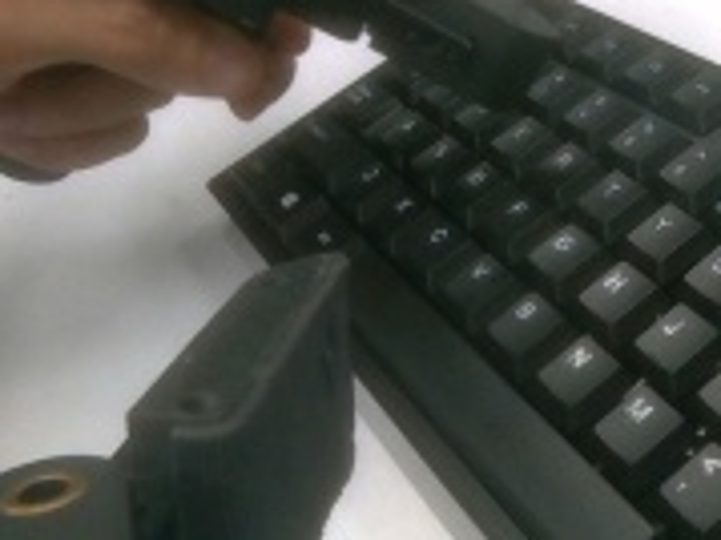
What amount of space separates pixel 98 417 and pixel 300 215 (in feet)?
0.253

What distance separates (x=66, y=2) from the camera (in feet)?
0.666

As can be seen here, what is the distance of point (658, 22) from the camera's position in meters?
0.282

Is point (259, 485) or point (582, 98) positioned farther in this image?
point (582, 98)

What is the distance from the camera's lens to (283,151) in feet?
0.918

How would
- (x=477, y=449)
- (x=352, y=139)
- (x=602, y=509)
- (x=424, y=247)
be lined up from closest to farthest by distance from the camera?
(x=602, y=509) < (x=477, y=449) < (x=424, y=247) < (x=352, y=139)

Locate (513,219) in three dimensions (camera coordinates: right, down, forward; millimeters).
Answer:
(38, -13, 215)

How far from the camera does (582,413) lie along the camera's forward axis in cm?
17.2

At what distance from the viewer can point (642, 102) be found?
22.9cm

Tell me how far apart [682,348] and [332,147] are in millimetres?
133

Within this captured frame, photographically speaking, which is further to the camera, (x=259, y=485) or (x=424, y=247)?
(x=424, y=247)

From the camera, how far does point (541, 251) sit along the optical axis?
7.96 inches

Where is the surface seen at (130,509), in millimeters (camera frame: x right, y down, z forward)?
(-16, 18, 69)

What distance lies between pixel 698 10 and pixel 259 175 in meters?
0.154

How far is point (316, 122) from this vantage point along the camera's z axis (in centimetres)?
27.9

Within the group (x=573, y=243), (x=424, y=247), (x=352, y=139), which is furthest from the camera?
(x=352, y=139)

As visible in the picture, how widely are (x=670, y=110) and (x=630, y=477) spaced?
0.105 m

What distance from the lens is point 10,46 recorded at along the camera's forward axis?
0.209 meters

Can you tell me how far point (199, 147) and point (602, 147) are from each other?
162mm

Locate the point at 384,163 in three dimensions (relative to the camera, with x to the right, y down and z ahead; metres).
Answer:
(0.008, -0.031, 0.258)

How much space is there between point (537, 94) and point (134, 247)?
14.2 centimetres

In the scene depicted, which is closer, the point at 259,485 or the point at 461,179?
the point at 259,485

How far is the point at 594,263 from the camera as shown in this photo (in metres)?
0.195
